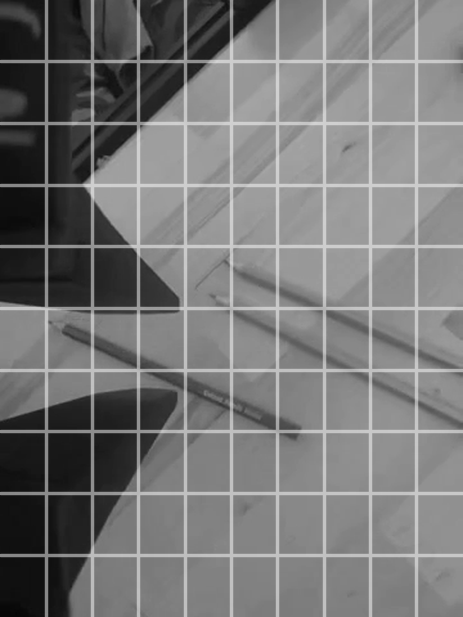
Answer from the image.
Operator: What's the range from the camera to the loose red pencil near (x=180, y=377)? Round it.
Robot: Approximately 24 cm
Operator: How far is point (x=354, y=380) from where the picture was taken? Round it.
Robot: Approximately 22 cm
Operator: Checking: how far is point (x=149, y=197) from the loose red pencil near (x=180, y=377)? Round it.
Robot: Approximately 12 cm
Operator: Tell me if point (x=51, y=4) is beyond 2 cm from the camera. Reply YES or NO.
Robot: YES
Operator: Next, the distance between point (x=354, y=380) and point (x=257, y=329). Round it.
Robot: Approximately 6 cm
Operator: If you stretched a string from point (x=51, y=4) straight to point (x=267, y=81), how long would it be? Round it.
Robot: Approximately 27 cm
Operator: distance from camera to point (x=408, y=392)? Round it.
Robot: Approximately 21 cm
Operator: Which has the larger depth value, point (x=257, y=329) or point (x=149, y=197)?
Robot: Point (x=149, y=197)
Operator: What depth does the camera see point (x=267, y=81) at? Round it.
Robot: Approximately 28 cm
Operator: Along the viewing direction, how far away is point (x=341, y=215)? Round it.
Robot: Approximately 24 cm
